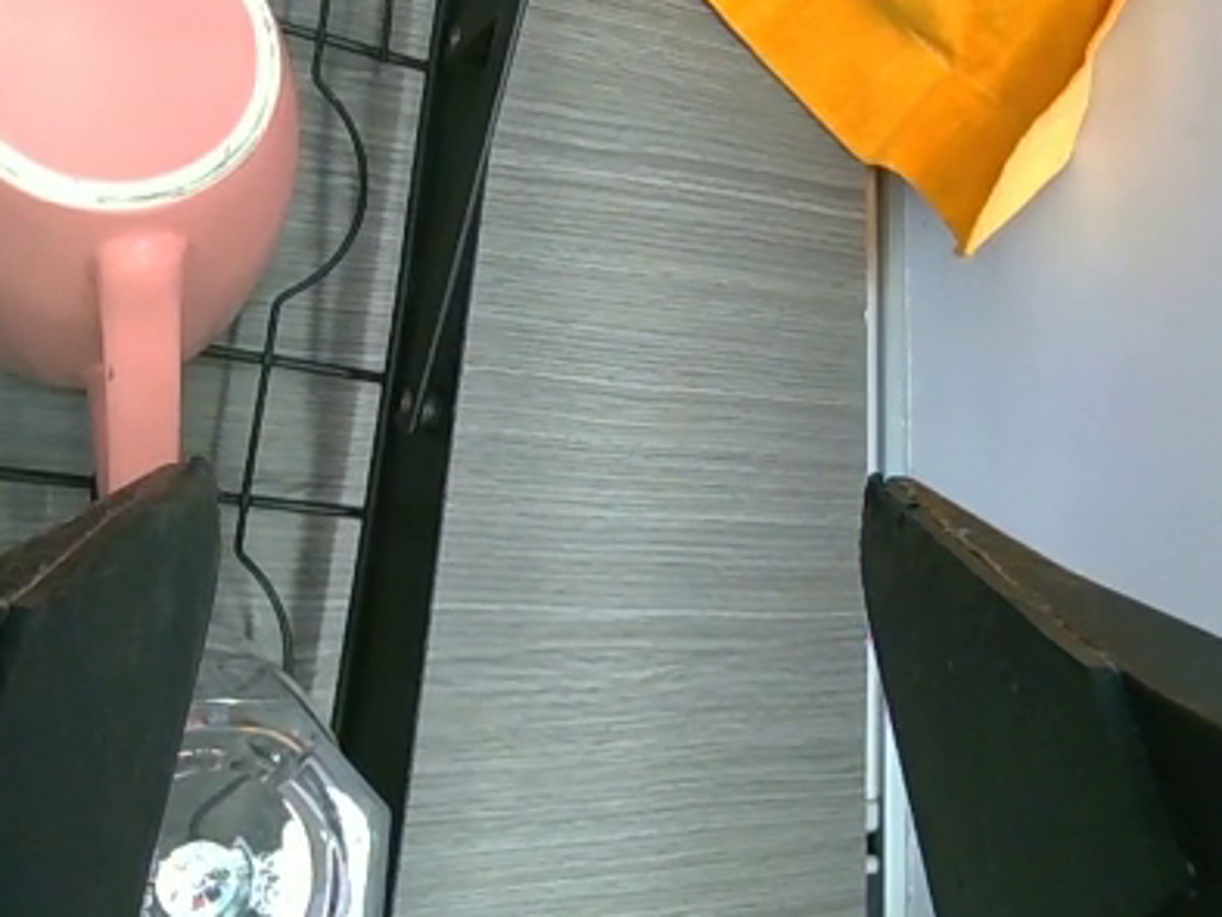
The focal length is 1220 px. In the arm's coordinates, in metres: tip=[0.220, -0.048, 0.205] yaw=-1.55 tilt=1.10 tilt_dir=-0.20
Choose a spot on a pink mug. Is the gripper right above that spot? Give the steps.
Pink mug: pixel (88, 119)
Where the gripper would land: (257, 533)
Gap right in the picture ≈ -0.053 m
Gap up in the picture ≈ 0.063 m
Picture right, in the arm's axes = (cos(yaw), sin(yaw)) = (cos(-1.55), sin(-1.55)) = (0.021, -1.000)
Picture up, in the arm's axes = (-sin(yaw), cos(yaw)) = (1.000, 0.021)
Move = gap right · picture right + gap up · picture up = -0.053 · (0.021, -1.000) + 0.063 · (1.000, 0.021) = (0.062, 0.054) m
Goal = tip + move = (0.220, -0.048) + (0.062, 0.054) = (0.282, 0.006) m
Distance to move = √(0.062² + 0.054²) = 0.082 m
Lined up (within 0.02 m)? 0.082 ≥ 0.02, so no
